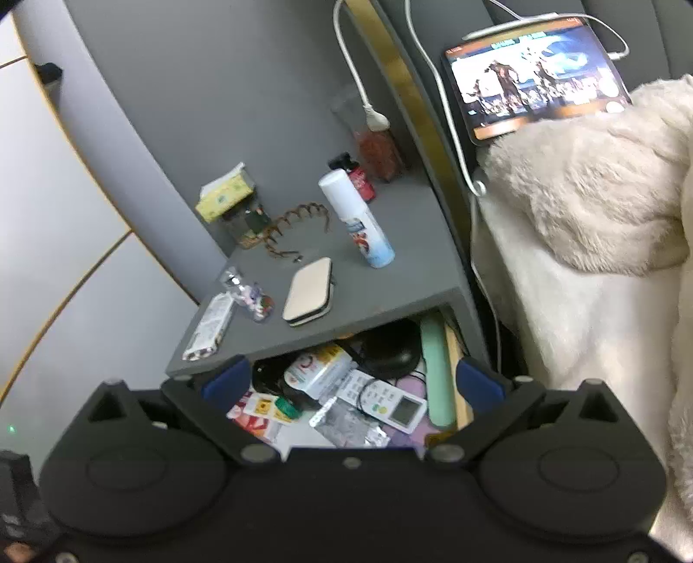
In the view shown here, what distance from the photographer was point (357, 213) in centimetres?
37.1

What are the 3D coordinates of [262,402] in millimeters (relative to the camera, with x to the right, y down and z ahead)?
(-141, 190, 514)

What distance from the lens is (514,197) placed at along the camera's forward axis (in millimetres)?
346

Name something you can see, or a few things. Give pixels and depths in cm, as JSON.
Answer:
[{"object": "lit tablet", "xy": [537, 73], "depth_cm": 34.0}, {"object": "white packet", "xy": [212, 323], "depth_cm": 51.7}, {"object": "spray can", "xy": [357, 218], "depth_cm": 37.4}, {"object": "beige case", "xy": [309, 291], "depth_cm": 42.7}, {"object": "fluffy cream blanket", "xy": [597, 182], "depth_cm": 24.9}, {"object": "remote", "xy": [387, 400], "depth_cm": 40.8}]

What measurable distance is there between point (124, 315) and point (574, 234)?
0.781 metres

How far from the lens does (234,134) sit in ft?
2.210

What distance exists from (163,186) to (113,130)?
0.776ft

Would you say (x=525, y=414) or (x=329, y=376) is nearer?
(x=525, y=414)

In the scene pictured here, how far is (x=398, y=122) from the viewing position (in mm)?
561

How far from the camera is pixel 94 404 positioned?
64mm

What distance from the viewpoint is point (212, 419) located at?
0.227 feet

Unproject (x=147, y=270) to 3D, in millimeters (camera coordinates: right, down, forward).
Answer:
(-471, -34, 682)

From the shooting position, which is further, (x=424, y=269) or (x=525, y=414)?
(x=424, y=269)

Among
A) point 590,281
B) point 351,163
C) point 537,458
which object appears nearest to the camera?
point 537,458

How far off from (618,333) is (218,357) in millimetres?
489

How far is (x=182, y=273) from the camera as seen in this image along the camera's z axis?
938 millimetres

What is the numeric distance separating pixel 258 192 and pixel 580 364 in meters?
0.728

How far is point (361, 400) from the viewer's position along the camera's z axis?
0.423 meters
